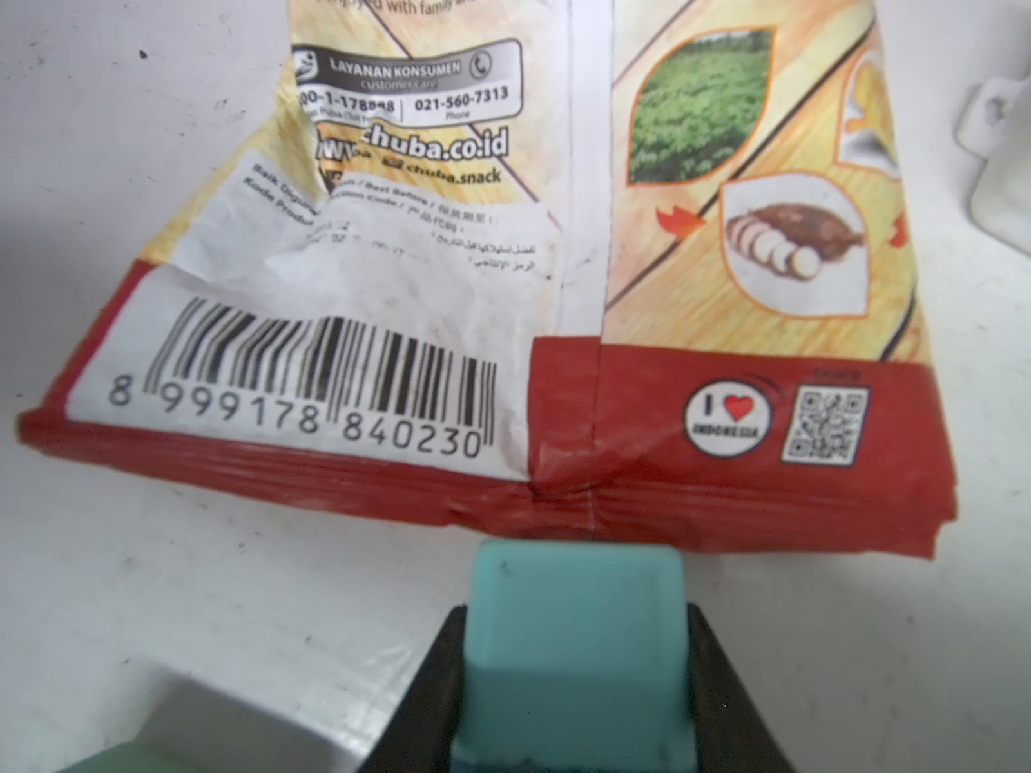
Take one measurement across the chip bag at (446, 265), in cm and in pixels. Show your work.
Actual size ~ 15.7 cm
Edges: (138, 258), (916, 278)
Size in pixels = sqrt((916 - 138)**2 + (278 - 258)**2) = 778 px
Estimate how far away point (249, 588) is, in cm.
10.2
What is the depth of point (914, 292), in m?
0.09
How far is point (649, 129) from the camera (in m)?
0.10
